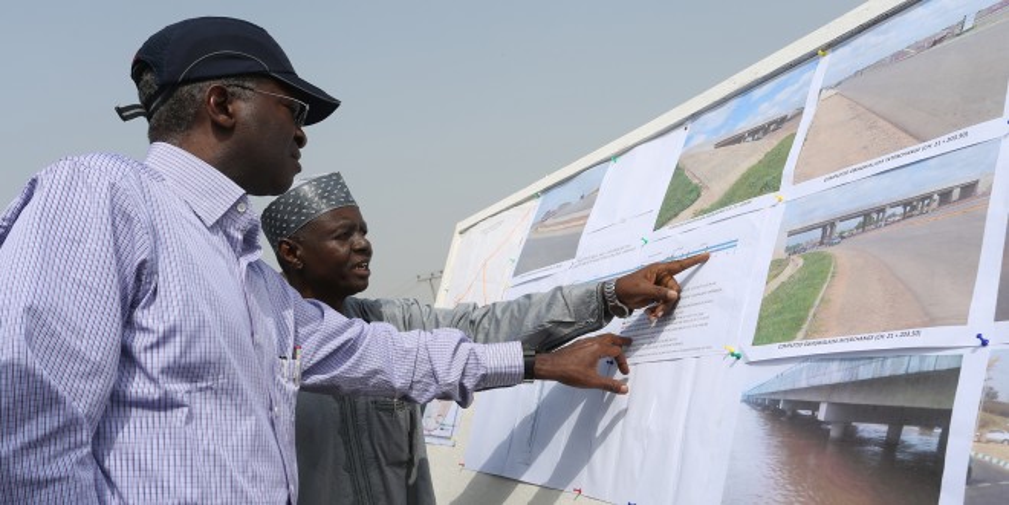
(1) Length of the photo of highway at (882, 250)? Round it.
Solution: 35 cm
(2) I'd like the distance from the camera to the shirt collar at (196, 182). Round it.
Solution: 167 cm
